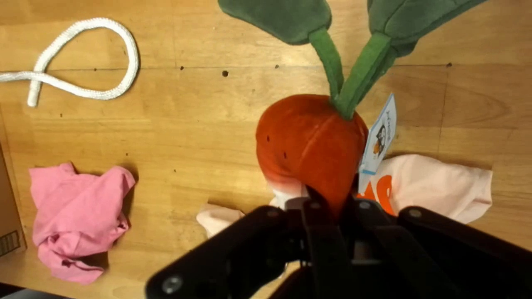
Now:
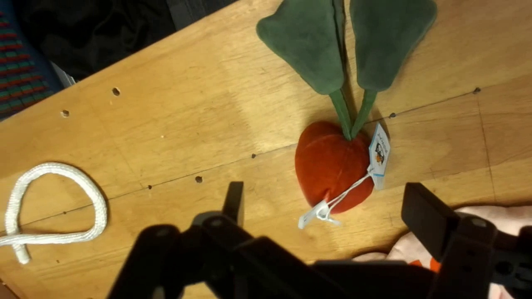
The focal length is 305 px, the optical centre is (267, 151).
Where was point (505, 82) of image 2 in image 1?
[468, 64]
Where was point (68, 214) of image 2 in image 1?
[97, 72]
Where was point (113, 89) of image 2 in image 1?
out of view
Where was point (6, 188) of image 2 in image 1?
[58, 29]
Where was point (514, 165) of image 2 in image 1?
[457, 131]
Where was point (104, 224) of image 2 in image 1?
[124, 90]
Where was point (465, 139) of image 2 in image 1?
[431, 100]
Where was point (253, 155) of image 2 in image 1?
[277, 66]
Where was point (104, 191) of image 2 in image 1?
[141, 60]
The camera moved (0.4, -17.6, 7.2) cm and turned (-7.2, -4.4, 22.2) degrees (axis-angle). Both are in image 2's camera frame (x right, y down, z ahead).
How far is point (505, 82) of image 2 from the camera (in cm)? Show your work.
Match in image 1: (468, 64)
Lens distortion: small
With the camera's turn undone = (468, 64) rotated by (7.2, 4.4, -22.2) degrees = (455, -69)
Disparity in y = -69 - 82 = -151 px
Pixels from centre = -69 - 151 = -220 px
Depth = (focal length × move down - pixels from centre × move ahead) / disparity = (305 × (-17.6) - (-220) × 7.2) / (-151) = (-5368 - (-1584)) / (-151) = -3784 / (-151) = 25.1 cm
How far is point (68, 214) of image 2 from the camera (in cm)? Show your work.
Match in image 1: (97, 72)
Lens distortion: small
With the camera's turn undone = (97, 72) rotated by (7.2, 4.4, -22.2) degrees = (98, 101)
Disparity in y = 101 - 214 = -113 px
Pixels from centre = 101 - 151 = -50 px
Depth = (focal length × move down - pixels from centre × move ahead) / disparity = (305 × (-17.6) - (-50) × 7.2) / (-113) = (-5368 - (-360)) / (-113) = -5008 / (-113) = 44.3 cm
